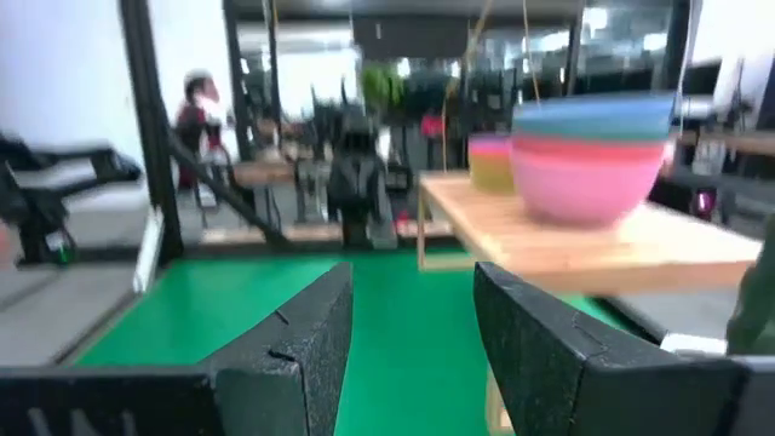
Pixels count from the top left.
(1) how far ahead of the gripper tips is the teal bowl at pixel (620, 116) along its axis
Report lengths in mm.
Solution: 269
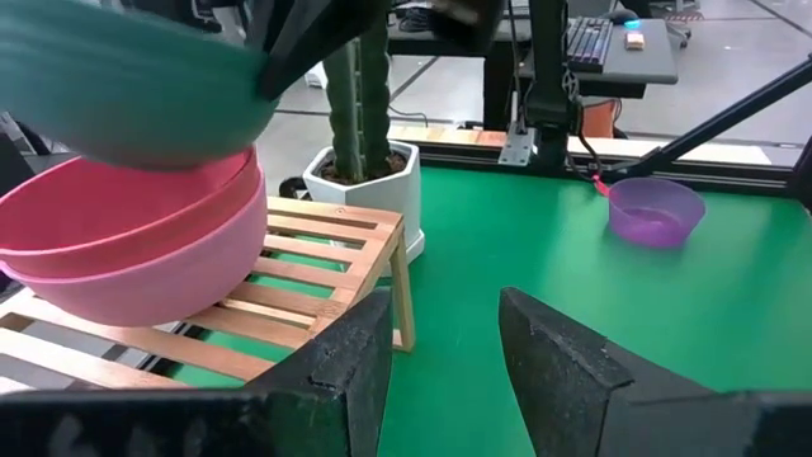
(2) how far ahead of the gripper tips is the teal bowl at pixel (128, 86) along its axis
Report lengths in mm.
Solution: 81
